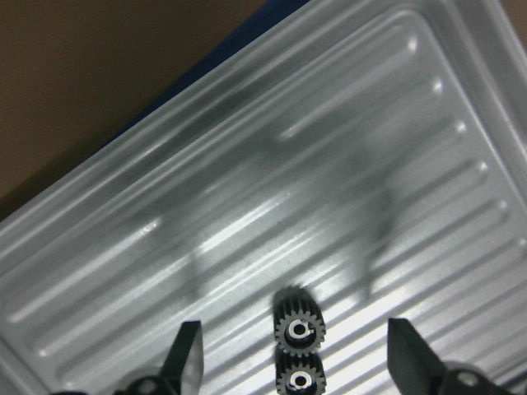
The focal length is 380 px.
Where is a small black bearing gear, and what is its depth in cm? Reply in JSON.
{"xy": [299, 321], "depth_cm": 16.1}
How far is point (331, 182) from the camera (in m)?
0.157
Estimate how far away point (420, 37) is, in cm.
14.6
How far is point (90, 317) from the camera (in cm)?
16.7
